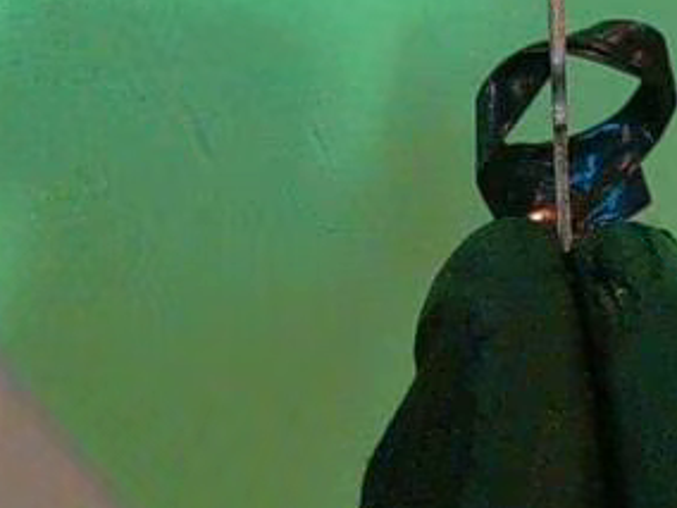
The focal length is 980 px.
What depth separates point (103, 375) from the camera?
0.687 feet

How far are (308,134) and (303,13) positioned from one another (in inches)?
0.96

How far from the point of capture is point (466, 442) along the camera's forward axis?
65mm

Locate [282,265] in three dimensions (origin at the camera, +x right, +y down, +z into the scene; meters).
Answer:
(-0.011, 0.002, 0.203)

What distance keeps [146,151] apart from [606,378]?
0.13 meters

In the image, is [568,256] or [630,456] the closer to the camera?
[630,456]

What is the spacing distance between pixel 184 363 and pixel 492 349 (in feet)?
0.48

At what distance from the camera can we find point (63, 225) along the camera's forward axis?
0.617 feet

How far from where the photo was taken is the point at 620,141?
118mm

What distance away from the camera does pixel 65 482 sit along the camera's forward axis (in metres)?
0.22

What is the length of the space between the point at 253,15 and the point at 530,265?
0.350 feet

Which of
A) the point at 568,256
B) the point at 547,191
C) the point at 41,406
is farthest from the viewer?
the point at 41,406

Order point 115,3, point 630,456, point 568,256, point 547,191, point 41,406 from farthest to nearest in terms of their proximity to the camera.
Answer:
point 41,406 > point 115,3 > point 547,191 > point 568,256 > point 630,456

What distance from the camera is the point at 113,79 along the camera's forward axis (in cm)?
17.5

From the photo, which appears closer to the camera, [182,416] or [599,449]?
[599,449]

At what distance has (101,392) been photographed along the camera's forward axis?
0.21m

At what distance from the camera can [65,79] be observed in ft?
0.57

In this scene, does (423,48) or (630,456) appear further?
(423,48)

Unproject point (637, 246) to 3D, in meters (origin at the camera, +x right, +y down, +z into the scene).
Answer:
(0.026, -0.001, 0.082)

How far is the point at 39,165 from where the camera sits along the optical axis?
0.18 m

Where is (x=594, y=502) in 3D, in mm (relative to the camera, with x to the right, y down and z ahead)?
(17, 16, 62)

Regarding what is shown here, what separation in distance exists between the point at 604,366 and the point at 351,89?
4.80 inches

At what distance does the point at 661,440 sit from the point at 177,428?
0.17 metres
